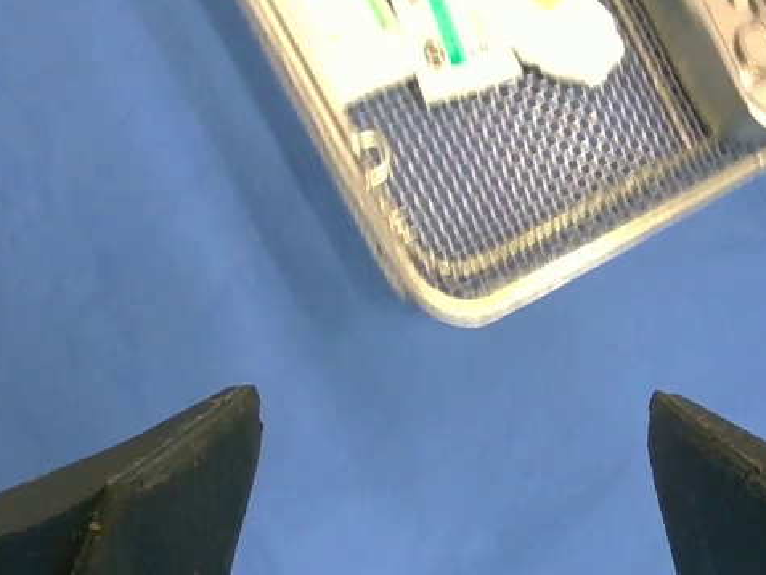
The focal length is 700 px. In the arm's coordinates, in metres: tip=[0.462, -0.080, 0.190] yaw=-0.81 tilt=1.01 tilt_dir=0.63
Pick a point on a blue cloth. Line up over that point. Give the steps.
Blue cloth: pixel (69, 260)
Going straight down, the gripper lands at: (379, 407)
Error right in the image ≈ -0.130 m
Error up in the image ≈ 0.060 m
Image right, in the arm's axes = (cos(yaw), sin(yaw)) = (cos(-0.81), sin(-0.81)) = (0.689, -0.724)
Image up, in the arm's axes = (-sin(yaw), cos(yaw)) = (0.724, 0.689)
Move = error right × image right + error up × image up = -0.130 × (0.689, -0.724) + 0.060 × (0.724, 0.689) = (-0.046, 0.135) m
Goal = tip + move = (0.462, -0.080) + (-0.046, 0.135) = (0.416, 0.055) m
Distance to move = √((-0.046)² + 0.135²) = 0.143 m
Already lined up (within 0.02 m)? 0.143 ≥ 0.02, so no
